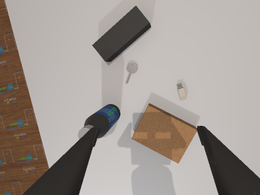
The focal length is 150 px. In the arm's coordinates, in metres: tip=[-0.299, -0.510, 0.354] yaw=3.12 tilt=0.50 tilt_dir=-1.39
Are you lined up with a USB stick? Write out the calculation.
USB stick: at (181, 91)
Spot straight below the gripper: (159, 85)
Error right in the image ≈ 0.053 m
Error up in the image ≈ -0.015 m
Image right, in the arm's axes = (cos(yaw), sin(yaw)) = (cos(3.12), sin(3.12)) = (-1.000, 0.022)
Image up, in the arm's axes = (-sin(yaw), cos(yaw)) = (-0.022, -1.000)
Move = error right × image right + error up × image up = 0.053 × (-1.000, 0.022) + (-0.015) × (-0.022, -1.000) = (-0.053, 0.016) m
Target = tip + move = (-0.299, -0.510) + (-0.053, 0.016) = (-0.352, -0.494) m
Length of the move = √((-0.053)² + 0.016²) = 0.055 m
Lined up (within 0.02 m)? 0.055 ≥ 0.02, so no
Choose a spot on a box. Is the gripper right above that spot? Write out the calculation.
Box: at (164, 133)
Spot straight below the gripper: (159, 85)
Error right in the image ≈ 0.012 m
Error up in the image ≈ -0.116 m
Image right, in the arm's axes = (cos(yaw), sin(yaw)) = (cos(3.12), sin(3.12)) = (-1.000, 0.022)
Image up, in the arm's axes = (-sin(yaw), cos(yaw)) = (-0.022, -1.000)
Move = error right × image right + error up × image up = 0.012 × (-1.000, 0.022) + (-0.116) × (-0.022, -1.000) = (-0.009, 0.116) m
Target = tip + move = (-0.299, -0.510) + (-0.009, 0.116) = (-0.308, -0.394) m
Length of the move = √((-0.009)² + 0.116²) = 0.116 m
Lined up (within 0.02 m)? 0.116 ≥ 0.02, so no
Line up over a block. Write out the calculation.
Block: at (122, 35)
Spot straight below the gripper: (159, 85)
Error right in the image ≈ -0.083 m
Error up in the image ≈ 0.117 m
Image right, in the arm's axes = (cos(yaw), sin(yaw)) = (cos(3.12), sin(3.12)) = (-1.000, 0.022)
Image up, in the arm's axes = (-sin(yaw), cos(yaw)) = (-0.022, -1.000)
Move = error right × image right + error up × image up = -0.083 × (-1.000, 0.022) + 0.117 × (-0.022, -1.000) = (0.080, -0.119) m
Target = tip + move = (-0.299, -0.510) + (0.080, -0.119) = (-0.219, -0.629) m
Length of the move = √(0.080² + (-0.119)²) = 0.143 m
Lined up already (within 0.02 m)? 0.143 ≥ 0.02, so no
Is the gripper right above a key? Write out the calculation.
Key: at (131, 70)
Spot straight below the gripper: (159, 85)
Error right in the image ≈ -0.071 m
Error up in the image ≈ 0.038 m
Image right, in the arm's axes = (cos(yaw), sin(yaw)) = (cos(3.12), sin(3.12)) = (-1.000, 0.022)
Image up, in the arm's axes = (-sin(yaw), cos(yaw)) = (-0.022, -1.000)
Move = error right × image right + error up × image up = -0.071 × (-1.000, 0.022) + 0.038 × (-0.022, -1.000) = (0.070, -0.040) m
Target = tip + move = (-0.299, -0.510) + (0.070, -0.040) = (-0.229, -0.550) m
Length of the move = √(0.070² + (-0.040)²) = 0.081 m
Lined up (within 0.02 m)? 0.081 ≥ 0.02, so no
